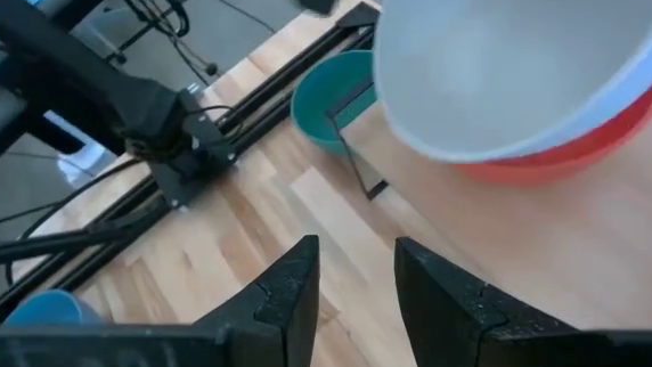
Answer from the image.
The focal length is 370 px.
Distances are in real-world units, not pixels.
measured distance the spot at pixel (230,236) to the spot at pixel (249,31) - 1890 millimetres.
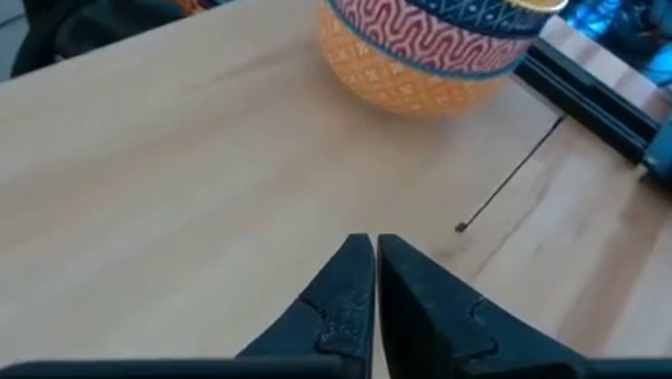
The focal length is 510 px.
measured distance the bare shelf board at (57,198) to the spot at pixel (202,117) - 81 millimetres.
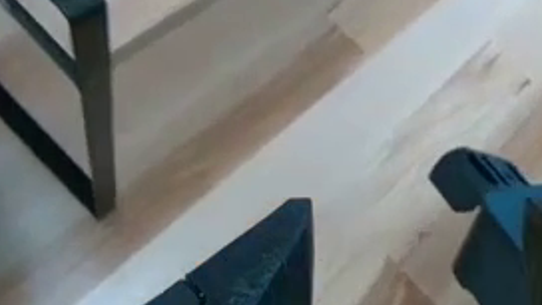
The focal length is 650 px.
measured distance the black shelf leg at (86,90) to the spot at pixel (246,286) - 147 millimetres.
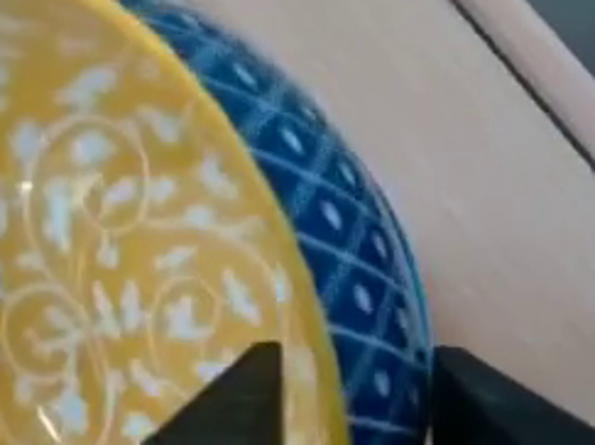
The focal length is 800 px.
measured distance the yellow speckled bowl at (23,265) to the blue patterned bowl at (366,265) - 96 millimetres.
